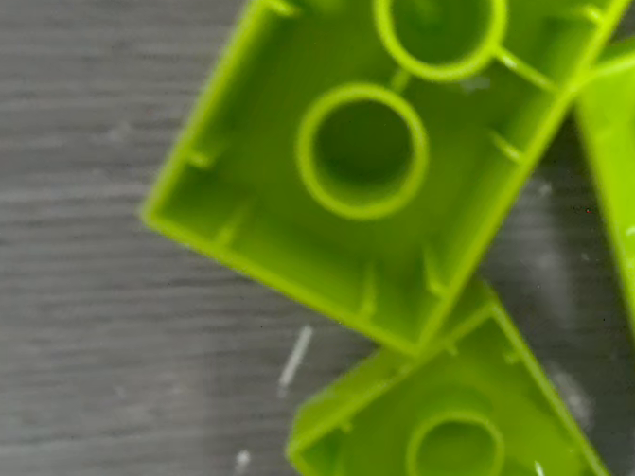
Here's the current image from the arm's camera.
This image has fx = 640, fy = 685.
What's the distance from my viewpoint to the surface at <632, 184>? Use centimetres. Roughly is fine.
Approx. 8 cm
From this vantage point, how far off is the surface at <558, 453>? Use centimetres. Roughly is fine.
Approx. 9 cm
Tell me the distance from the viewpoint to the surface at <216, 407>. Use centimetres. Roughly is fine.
Approx. 10 cm
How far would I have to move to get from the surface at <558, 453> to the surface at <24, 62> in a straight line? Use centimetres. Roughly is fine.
Approx. 8 cm
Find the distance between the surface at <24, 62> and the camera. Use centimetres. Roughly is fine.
Approx. 9 cm
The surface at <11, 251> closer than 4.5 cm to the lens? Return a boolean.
False
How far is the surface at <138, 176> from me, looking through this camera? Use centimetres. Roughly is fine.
Approx. 9 cm
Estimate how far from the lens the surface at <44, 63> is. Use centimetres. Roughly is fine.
Approx. 9 cm
